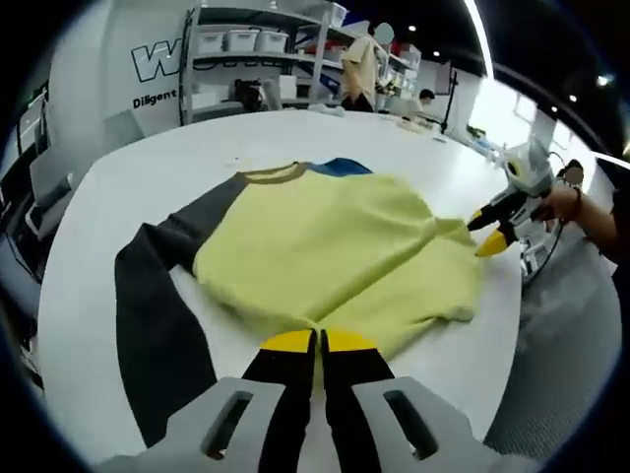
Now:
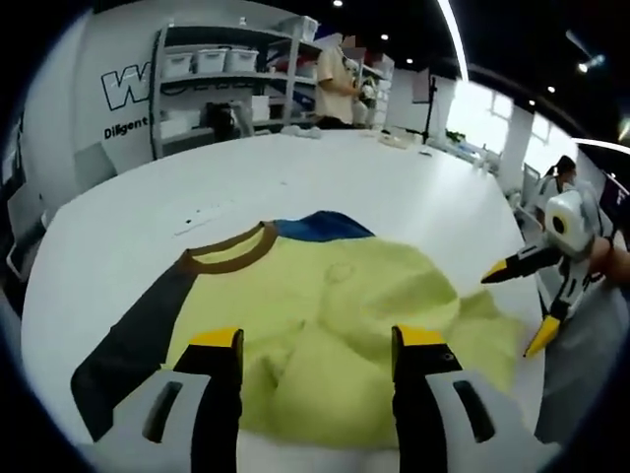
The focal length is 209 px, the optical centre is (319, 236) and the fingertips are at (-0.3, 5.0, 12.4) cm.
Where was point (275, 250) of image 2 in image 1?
[304, 177]
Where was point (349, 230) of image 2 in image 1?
[358, 170]
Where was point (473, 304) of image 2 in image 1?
[449, 228]
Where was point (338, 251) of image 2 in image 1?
[348, 181]
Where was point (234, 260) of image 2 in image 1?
[275, 179]
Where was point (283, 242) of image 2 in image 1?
[310, 173]
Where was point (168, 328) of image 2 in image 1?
[222, 211]
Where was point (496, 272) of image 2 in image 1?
[474, 219]
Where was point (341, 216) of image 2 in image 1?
[353, 162]
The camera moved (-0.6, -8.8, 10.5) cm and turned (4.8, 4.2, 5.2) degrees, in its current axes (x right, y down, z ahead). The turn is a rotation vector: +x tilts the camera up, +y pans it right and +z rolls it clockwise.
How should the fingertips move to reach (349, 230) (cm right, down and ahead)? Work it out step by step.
In image 1: (358, 170)
Lens distortion: too large to triangulate
Depth by eye ≈ 28.1 cm
Right of the camera = (x − centre x) × depth ÷ focal length = (349 − 319) × 28.1 ÷ 209 = 4.0 cm
Down from the camera = (y − centre y) × depth ÷ focal length = (230 − 236) × 28.1 ÷ 209 = -0.8 cm
From the fingertips = (right, down, depth) − fingertips = (4.0, -0.8, 28.1) − (-0.3, 5.0, 12.4) = (4.3, -5.8, 15.7) cm
Between the fingers? no
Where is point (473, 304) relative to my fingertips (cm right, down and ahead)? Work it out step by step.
In image 1: (449, 228)
Lens distortion: too large to triangulate
Depth by eye ≈ 20.0 cm
Right of the camera ≈ 19.5 cm
Down from the camera ≈ 8.6 cm
From the fingertips = (right, down, depth) − fingertips = (19.5, 8.6, 20.0) − (-0.3, 5.0, 12.4) = (19.8, 3.6, 7.6) cm
Between the fingers? no
